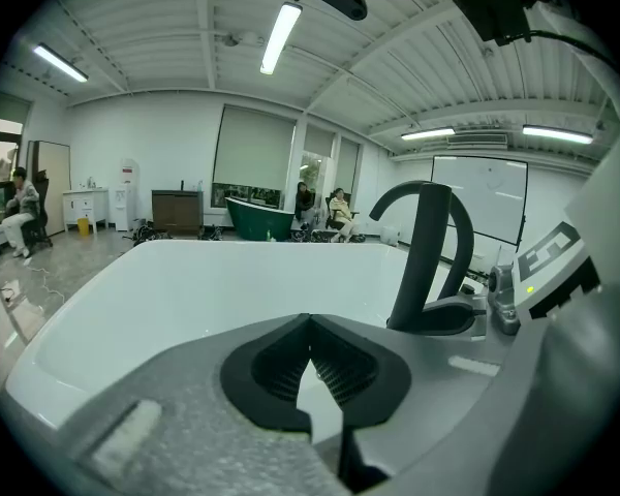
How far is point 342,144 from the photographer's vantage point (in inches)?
128.84

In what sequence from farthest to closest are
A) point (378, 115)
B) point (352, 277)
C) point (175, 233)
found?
point (378, 115) > point (175, 233) > point (352, 277)

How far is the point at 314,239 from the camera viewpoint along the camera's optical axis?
281.2cm

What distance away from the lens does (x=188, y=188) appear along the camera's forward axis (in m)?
2.269

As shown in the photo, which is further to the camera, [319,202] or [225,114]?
[319,202]

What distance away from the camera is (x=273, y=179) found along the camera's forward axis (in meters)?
3.009

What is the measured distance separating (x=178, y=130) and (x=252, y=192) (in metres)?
1.866

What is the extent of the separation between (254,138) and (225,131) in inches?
22.58

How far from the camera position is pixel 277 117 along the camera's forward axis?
99.50 inches

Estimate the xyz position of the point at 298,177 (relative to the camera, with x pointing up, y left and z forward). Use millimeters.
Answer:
(1496, 249, 3089)

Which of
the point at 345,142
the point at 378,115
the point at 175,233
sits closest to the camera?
the point at 175,233

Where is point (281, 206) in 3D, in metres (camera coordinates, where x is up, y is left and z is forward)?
(0.912, 0.619, 3.282)

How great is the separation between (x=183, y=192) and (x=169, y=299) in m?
2.137

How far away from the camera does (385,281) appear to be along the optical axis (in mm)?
984

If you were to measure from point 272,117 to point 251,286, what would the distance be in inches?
132.44

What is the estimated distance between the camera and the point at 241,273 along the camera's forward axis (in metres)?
0.665

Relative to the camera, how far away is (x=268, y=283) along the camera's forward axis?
0.724 metres

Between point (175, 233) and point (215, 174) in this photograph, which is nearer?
point (175, 233)

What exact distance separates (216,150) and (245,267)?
2884mm

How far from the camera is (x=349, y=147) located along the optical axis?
11.089ft

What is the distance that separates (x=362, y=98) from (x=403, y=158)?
2.271 metres

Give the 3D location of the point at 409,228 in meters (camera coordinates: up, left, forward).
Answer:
(0.510, -2.790, 3.920)

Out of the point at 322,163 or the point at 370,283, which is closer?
the point at 370,283
